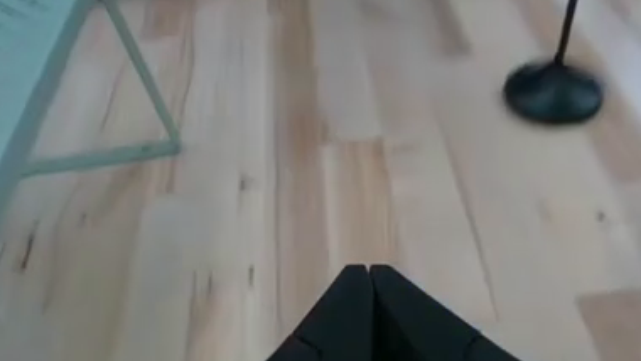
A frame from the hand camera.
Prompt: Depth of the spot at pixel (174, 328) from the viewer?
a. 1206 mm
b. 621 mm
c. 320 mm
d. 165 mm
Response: c

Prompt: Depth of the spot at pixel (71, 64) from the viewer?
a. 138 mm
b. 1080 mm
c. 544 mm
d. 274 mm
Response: c

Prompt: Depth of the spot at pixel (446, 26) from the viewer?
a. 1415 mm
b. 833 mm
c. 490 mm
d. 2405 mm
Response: c

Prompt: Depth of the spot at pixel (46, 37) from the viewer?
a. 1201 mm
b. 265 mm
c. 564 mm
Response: b

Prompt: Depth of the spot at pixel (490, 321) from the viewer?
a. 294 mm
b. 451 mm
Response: a

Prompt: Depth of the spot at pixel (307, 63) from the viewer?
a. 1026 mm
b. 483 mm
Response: b

